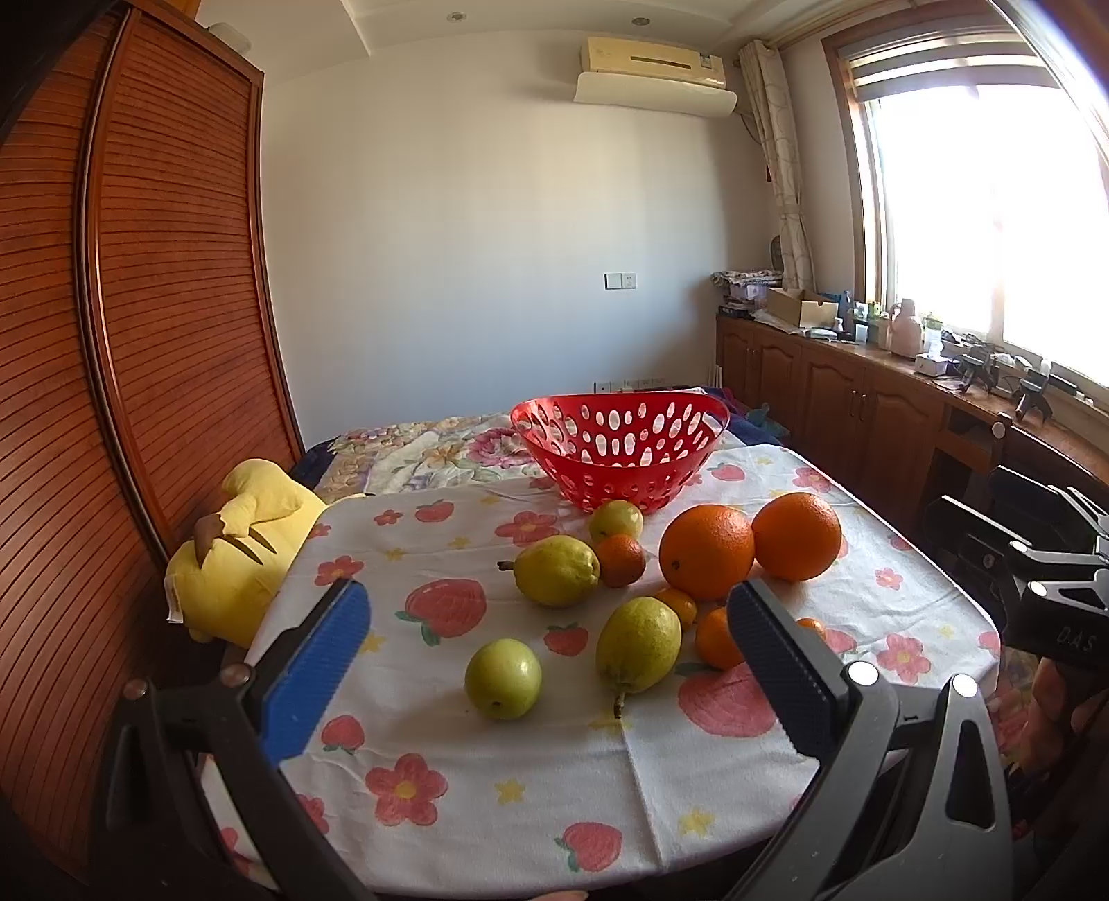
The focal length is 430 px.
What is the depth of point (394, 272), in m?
1.92
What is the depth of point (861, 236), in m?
1.39
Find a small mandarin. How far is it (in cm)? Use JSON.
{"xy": [621, 560], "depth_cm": 34.9}
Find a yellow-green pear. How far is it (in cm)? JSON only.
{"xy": [638, 645], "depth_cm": 24.6}
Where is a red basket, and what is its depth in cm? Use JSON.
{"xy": [619, 444], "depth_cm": 58.2}
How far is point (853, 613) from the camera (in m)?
0.29
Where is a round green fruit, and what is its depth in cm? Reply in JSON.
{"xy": [503, 678], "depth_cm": 23.6}
